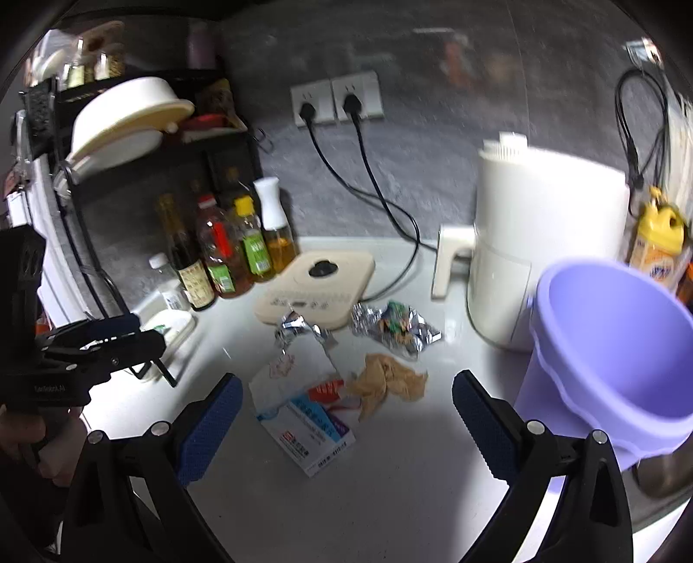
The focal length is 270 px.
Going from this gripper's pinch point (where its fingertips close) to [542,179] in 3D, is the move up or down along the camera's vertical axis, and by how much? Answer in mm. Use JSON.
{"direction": "up", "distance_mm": 149}

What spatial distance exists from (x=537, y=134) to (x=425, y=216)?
0.920 feet

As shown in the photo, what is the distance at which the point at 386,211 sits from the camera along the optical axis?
0.495 metres

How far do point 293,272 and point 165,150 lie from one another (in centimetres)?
33.9

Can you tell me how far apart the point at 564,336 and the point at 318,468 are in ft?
0.781

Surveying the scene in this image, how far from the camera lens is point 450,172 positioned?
416 millimetres

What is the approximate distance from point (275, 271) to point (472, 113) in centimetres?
50.9

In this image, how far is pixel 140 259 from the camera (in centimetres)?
44.1

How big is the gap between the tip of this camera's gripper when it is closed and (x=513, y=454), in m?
0.087

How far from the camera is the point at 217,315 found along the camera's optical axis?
482 mm

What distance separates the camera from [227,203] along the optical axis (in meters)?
0.499

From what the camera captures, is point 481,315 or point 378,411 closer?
point 378,411

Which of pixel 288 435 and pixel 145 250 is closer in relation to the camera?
pixel 288 435

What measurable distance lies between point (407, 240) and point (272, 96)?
421 millimetres

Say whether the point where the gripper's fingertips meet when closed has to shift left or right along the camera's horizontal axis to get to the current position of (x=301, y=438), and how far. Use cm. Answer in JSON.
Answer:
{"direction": "left", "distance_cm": 4.7}

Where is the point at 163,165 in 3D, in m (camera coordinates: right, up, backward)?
(-0.385, 0.274, -0.413)

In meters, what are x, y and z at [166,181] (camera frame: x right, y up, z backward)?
(-0.407, 0.259, -0.458)

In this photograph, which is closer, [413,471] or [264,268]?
[413,471]

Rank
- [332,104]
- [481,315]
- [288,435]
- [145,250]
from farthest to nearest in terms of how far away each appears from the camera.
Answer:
[145,250], [332,104], [481,315], [288,435]

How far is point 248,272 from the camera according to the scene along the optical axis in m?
0.539

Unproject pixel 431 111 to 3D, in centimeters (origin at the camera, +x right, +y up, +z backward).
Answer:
(14.5, 31.7, -36.2)

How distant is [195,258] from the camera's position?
459 mm

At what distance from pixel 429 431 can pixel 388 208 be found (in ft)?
1.322

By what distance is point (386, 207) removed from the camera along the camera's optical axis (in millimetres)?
492

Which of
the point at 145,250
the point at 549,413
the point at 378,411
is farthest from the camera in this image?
the point at 145,250

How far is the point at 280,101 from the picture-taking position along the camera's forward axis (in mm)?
426

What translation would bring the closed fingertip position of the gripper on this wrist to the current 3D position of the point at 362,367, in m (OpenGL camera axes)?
(0.019, -0.056, -0.208)
